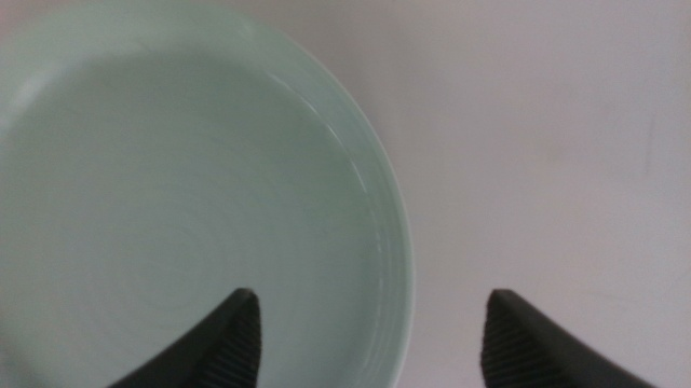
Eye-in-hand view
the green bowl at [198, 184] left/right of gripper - Left.
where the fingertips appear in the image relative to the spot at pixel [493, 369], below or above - Above.
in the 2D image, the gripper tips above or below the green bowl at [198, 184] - Below.
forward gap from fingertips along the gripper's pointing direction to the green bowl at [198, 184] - 7.3 centimeters.
